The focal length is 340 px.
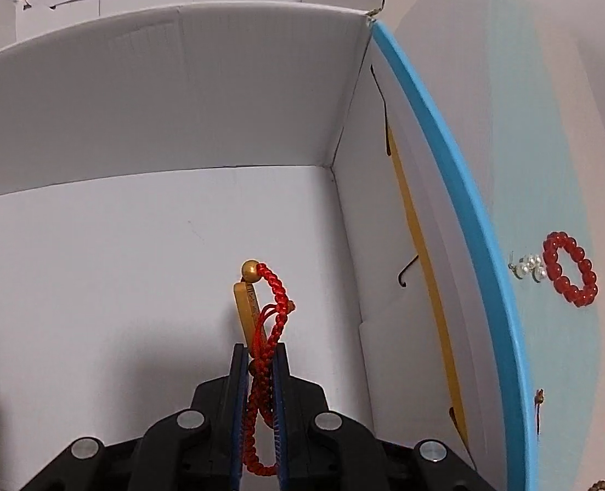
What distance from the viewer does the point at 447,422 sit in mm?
95

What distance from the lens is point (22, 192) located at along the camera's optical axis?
194mm

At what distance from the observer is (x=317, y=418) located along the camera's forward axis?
0.252 ft

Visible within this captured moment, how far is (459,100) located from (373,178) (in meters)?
0.259

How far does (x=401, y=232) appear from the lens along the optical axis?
5.29 inches

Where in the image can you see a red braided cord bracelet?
(267, 332)

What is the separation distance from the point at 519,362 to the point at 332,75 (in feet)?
0.524

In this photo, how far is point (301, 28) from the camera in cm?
14.1

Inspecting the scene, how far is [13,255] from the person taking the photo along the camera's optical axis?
172mm

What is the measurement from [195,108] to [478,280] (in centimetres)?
16.6

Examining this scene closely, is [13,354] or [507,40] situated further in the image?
[507,40]

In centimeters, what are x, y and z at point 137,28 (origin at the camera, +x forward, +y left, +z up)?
(12.3, 7.4, 10.6)

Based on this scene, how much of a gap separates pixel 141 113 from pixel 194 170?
60mm

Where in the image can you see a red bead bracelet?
(570, 269)

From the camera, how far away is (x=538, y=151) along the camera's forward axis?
12.43 inches

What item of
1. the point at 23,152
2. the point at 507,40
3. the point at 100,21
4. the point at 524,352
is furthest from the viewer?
the point at 507,40

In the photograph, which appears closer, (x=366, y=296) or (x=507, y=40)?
(x=366, y=296)

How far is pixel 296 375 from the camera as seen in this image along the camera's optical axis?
0.170m

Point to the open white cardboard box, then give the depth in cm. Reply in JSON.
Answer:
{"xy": [144, 135], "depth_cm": 18.4}

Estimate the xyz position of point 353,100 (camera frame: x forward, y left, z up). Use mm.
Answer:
(174, -30, 81)
